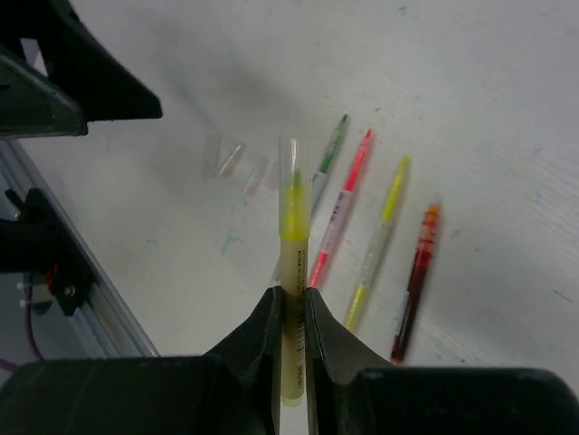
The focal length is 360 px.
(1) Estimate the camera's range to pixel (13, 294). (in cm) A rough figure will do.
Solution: It's 54 cm away.
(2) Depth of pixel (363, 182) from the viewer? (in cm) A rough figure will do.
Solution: 25 cm from the camera.
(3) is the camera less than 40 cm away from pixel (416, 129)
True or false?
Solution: true
